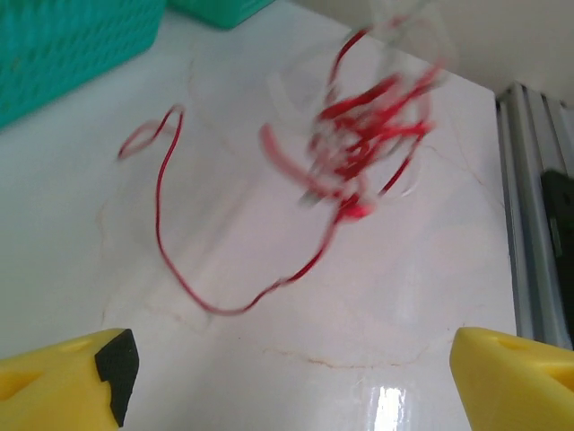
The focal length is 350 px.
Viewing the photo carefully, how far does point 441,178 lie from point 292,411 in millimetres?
234

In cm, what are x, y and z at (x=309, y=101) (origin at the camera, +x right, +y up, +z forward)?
(2.1, 10.6, 33.1)

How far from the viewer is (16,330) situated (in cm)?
15.6

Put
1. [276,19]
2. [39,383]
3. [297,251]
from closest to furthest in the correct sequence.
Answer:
[39,383] → [297,251] → [276,19]

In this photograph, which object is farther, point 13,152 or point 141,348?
point 13,152

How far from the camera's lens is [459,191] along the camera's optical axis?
305 millimetres

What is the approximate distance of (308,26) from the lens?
43.3 centimetres

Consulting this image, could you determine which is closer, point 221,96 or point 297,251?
point 297,251

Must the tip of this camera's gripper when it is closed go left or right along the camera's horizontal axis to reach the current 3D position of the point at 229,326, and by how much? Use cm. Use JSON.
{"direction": "left", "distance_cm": 3.2}

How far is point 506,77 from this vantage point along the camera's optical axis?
1.656ft

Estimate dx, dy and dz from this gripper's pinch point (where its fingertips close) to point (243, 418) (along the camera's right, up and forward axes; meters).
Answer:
(-0.021, -0.057, 0.064)

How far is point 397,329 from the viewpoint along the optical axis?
0.21 metres

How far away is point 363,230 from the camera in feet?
0.81

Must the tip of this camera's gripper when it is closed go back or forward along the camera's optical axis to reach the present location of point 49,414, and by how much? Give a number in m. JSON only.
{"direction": "back", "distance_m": 0.030}

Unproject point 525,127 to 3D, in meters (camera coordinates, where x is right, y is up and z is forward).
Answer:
(0.287, 0.105, 0.422)

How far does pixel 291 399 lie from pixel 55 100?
0.25m

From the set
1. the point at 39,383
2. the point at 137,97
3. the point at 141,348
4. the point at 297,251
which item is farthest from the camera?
the point at 137,97

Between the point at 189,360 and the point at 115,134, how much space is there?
0.16 meters

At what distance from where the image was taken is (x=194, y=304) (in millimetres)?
184

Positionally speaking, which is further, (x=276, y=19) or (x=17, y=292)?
(x=276, y=19)

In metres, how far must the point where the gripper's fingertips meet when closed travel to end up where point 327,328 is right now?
0.11

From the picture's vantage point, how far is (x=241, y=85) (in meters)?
0.32

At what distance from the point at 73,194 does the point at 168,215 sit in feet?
0.18

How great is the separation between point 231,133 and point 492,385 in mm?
239

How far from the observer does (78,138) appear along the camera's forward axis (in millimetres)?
232

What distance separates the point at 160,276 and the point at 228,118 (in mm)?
147

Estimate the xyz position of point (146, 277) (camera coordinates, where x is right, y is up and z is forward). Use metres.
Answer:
(-0.075, -0.033, 0.186)
